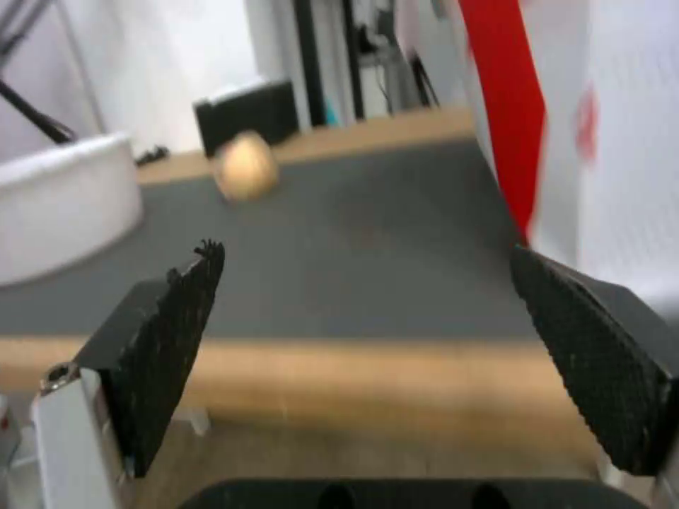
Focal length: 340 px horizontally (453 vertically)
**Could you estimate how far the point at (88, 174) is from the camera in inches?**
Its depth is about 15.9 inches.

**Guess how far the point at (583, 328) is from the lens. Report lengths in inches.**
3.5 inches from the camera.

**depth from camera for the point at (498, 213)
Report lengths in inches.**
13.1 inches, roughly.

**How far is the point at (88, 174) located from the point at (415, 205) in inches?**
They're about 15.1 inches apart.

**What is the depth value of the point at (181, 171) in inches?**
I'd estimate 30.4 inches.

